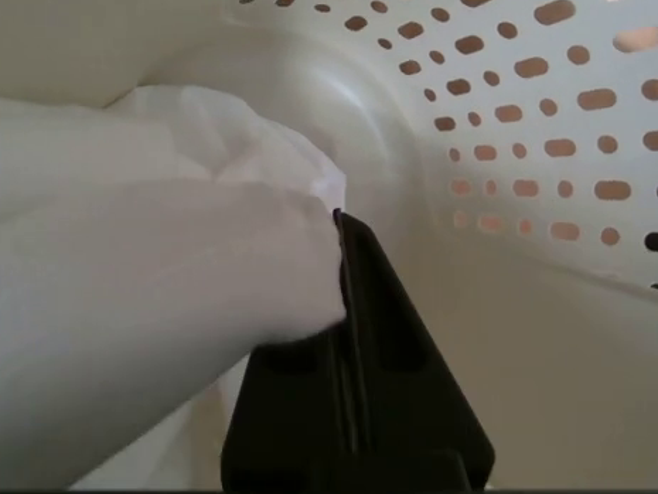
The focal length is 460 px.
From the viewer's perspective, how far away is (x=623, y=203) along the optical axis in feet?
1.062

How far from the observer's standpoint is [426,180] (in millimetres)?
439

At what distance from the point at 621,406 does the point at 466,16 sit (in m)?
0.274

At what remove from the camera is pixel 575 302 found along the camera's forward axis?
0.341 m

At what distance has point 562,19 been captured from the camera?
295 millimetres

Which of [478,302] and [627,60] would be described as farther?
[478,302]

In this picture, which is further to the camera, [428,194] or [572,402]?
[428,194]

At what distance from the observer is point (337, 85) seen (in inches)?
15.77

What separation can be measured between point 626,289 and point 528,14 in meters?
0.196

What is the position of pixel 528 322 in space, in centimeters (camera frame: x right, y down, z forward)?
(14.8, 5.6, 35.1)

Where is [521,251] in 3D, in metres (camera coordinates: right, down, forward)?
(0.158, 0.004, 0.388)

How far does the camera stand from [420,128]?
41.7cm

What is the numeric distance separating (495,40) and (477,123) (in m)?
0.069

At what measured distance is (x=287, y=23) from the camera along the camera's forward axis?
360 millimetres

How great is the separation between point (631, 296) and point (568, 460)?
119mm

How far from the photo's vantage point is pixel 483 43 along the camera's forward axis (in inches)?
13.26

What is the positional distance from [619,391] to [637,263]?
90 mm

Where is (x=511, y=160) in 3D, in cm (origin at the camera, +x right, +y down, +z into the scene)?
(14.6, -6.9, 37.7)

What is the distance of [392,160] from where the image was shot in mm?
437

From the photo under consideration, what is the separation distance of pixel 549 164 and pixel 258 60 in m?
0.244

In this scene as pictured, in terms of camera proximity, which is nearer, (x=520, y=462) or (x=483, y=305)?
(x=520, y=462)
